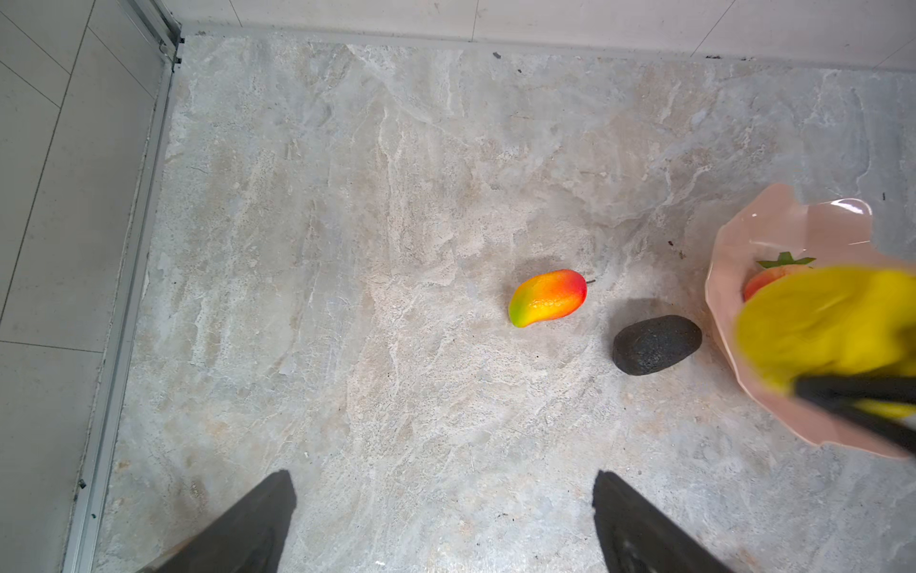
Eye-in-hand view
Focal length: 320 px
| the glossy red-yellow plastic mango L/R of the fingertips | Right |
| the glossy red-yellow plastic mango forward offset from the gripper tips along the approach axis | 213 mm |
